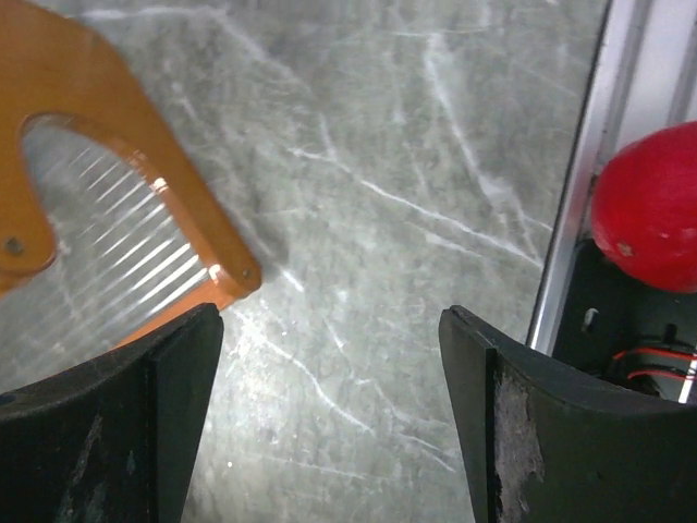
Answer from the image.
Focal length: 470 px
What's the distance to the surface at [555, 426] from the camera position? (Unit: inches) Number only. 2.7
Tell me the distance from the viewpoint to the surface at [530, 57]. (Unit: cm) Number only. 25.1
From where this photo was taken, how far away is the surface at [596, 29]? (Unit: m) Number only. 0.243
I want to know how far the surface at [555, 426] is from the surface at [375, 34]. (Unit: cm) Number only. 24.9
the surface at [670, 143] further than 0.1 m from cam Yes
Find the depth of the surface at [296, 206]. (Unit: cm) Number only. 29.1
